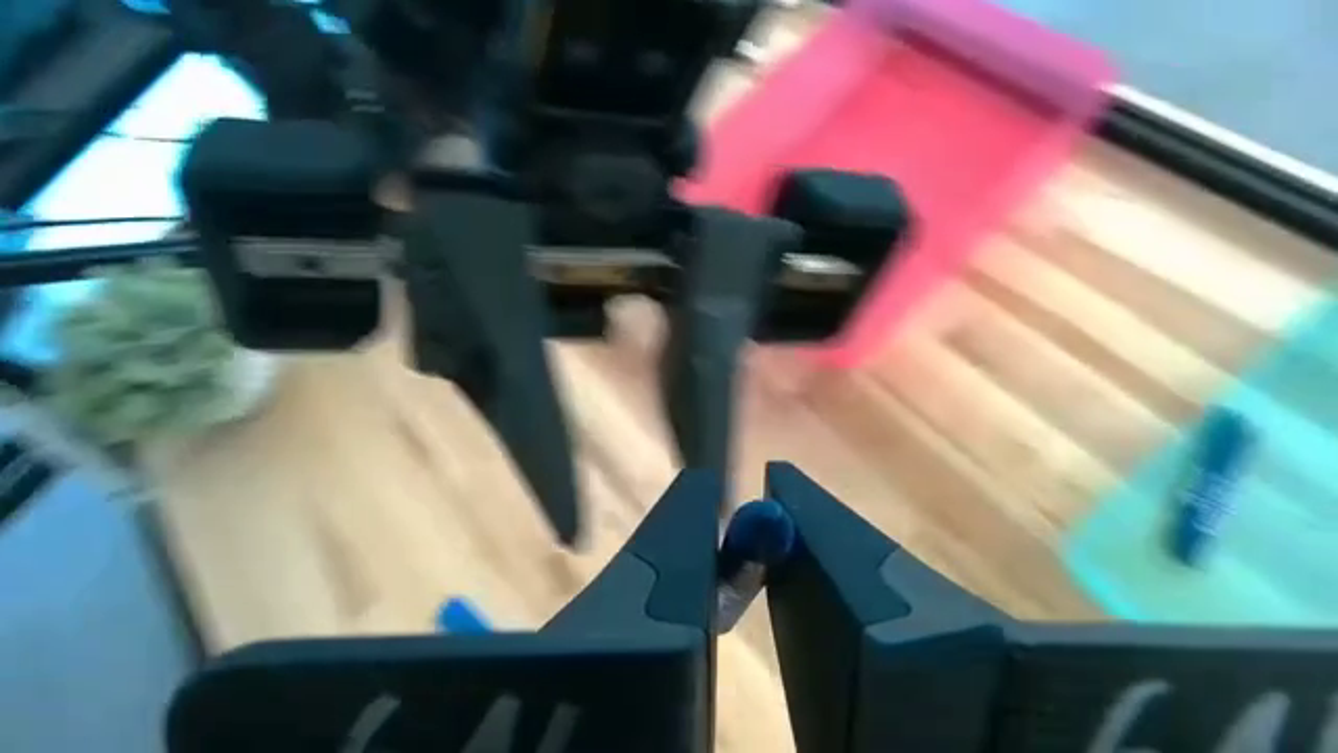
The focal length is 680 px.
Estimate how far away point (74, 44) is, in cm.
83.1
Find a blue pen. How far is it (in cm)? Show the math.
Position in the image: (1205, 500)
Edge pixels: (1179, 561), (1239, 414)
Size in pixels = √((1239 - 1179)² + (561 - 414)²) = 159 px
Actual size ≈ 9.1 cm
Distance from the camera = focal length · actual size / size in pixels = 680 · 9.1 / 159 = 38.9 cm
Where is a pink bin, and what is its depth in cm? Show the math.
Position in the image: (935, 93)
Edge pixels: (803, 47), (984, 232)
Size in pixels = √((984 - 803)² + (232 - 47)²) = 259 px
Actual size ≈ 18.8 cm
Distance from the camera = focal length · actual size / size in pixels = 680 · 18.8 / 259 = 49.4 cm
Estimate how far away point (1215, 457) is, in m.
0.373
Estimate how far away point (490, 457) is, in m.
0.516
